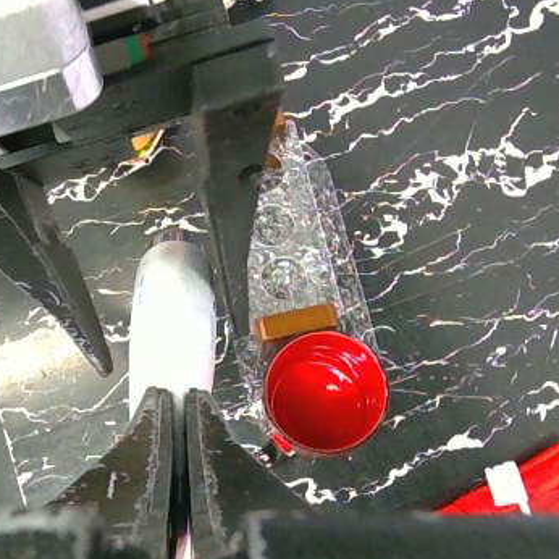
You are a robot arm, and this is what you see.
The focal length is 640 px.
Q: What's the red cup's width?
(A) 20.3 centimeters
(B) 5.6 centimeters
(C) 13.2 centimeters
(D) 8.6 centimeters
A: D
Q: please estimate depth for the red cup
(A) 27.7 centimeters
(B) 83.0 centimeters
(C) 48.0 centimeters
A: C
